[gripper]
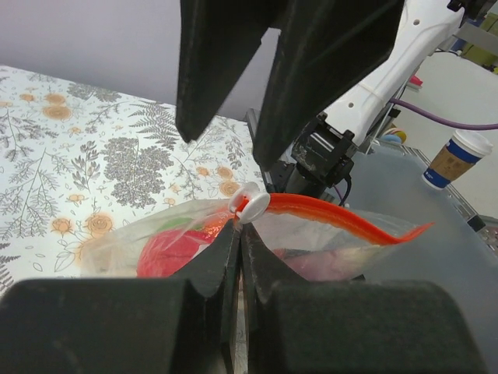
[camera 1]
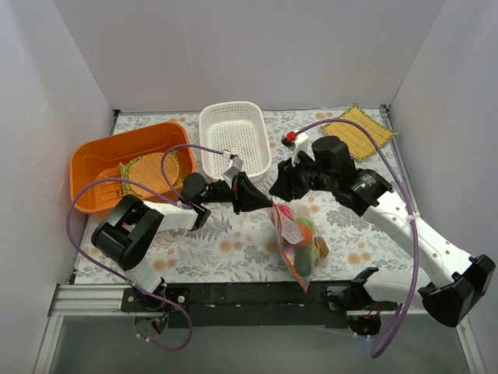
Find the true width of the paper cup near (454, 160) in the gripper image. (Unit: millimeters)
82 mm
